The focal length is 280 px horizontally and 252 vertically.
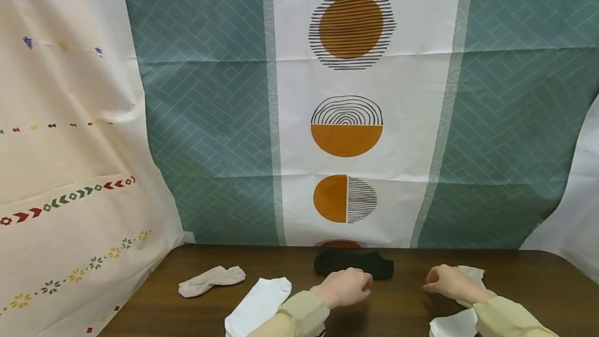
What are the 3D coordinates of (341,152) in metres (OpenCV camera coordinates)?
(0.095, -0.039, 0.629)

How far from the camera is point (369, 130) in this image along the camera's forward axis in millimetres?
598

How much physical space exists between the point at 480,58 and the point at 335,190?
39.2cm

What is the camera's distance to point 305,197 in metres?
0.689

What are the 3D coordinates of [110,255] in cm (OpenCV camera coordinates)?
(-39.6, 20.1, 57.0)

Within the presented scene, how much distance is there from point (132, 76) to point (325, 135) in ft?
1.336

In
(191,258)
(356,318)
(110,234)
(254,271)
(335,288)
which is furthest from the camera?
(191,258)

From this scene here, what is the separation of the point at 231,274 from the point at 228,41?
1.804 feet

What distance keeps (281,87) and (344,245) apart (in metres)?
0.466

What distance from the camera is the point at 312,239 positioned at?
2.430ft

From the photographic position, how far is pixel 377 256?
66.4 centimetres

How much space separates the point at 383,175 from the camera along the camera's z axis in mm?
621

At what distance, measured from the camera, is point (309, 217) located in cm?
70.6

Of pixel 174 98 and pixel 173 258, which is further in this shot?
pixel 173 258

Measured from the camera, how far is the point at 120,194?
1.936 feet

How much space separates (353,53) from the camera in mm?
557

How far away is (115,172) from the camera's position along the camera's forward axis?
0.575m

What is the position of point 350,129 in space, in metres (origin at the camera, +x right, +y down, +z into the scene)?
(0.110, -0.092, 0.607)

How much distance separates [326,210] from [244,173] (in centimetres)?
22.4

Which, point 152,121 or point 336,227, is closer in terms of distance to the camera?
point 152,121

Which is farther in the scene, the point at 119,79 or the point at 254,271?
the point at 254,271

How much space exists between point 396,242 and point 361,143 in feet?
1.033

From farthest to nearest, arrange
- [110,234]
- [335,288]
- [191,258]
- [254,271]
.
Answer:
[191,258]
[254,271]
[110,234]
[335,288]
